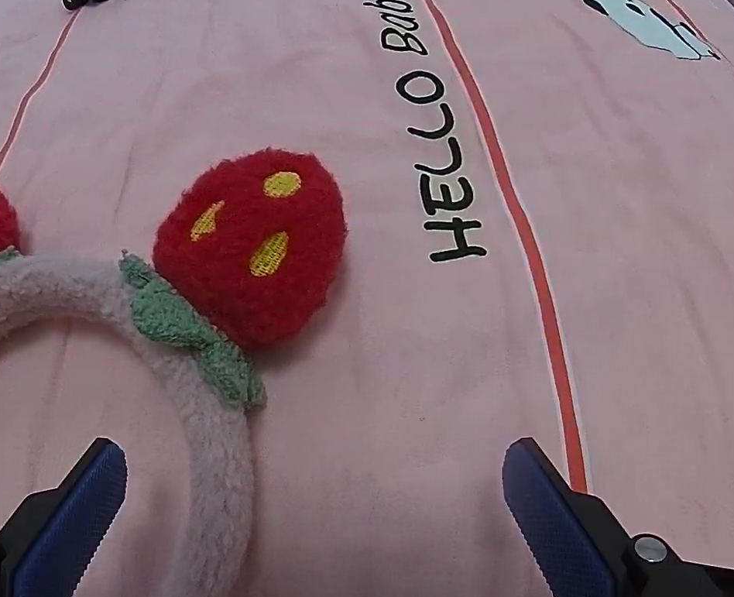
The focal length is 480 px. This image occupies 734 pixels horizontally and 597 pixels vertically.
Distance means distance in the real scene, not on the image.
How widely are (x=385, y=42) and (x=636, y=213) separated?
148mm

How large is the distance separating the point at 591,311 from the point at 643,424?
0.151ft

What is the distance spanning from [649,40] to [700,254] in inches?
7.08

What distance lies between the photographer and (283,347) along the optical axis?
0.153 m

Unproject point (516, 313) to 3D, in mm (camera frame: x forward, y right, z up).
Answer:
(162, 53, -5)

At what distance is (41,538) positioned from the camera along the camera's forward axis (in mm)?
63

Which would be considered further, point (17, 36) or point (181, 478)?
point (17, 36)

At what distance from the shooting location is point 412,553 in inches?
4.96

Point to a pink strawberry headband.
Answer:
(127, 354)

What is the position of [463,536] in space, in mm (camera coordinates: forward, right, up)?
(129, 31, -71)

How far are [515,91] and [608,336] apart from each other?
0.127m

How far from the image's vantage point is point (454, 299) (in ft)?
0.539

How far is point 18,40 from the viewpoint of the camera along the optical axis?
24.7 cm

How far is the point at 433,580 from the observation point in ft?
0.402

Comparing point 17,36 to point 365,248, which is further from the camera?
point 17,36

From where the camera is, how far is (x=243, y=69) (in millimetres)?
211

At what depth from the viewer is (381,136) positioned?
195 millimetres

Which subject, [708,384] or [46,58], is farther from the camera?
[46,58]
